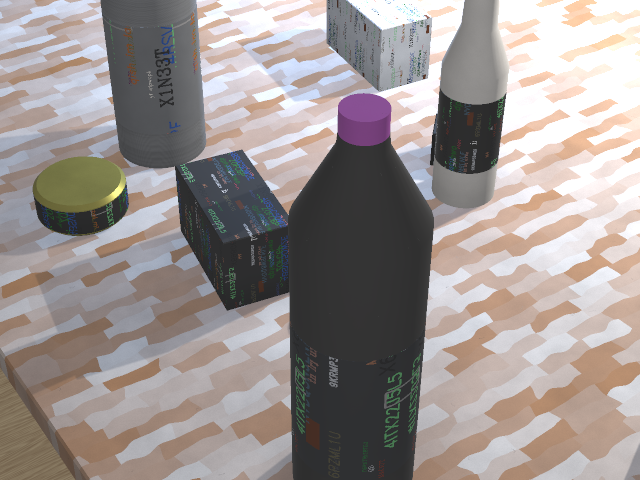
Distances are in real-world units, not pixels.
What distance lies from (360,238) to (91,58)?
73.1cm

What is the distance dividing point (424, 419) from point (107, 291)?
0.30 m

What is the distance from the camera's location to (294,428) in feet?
2.59

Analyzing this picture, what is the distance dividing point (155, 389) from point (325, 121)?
0.41 metres

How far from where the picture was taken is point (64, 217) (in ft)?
3.38

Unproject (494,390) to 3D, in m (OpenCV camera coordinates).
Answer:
(0.137, 0.118, 0.900)

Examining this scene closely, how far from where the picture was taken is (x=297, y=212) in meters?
0.68

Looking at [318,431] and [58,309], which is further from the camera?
[58,309]

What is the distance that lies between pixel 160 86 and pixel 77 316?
0.791 feet

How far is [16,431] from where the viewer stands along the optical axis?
2.06 m

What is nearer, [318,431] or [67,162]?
[318,431]

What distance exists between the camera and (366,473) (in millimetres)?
773

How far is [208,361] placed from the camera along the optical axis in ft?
3.03

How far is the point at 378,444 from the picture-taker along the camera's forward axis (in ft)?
2.49

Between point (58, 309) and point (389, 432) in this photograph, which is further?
point (58, 309)

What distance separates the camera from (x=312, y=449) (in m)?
0.77

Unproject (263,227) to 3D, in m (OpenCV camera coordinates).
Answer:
(-0.046, -0.010, 0.940)

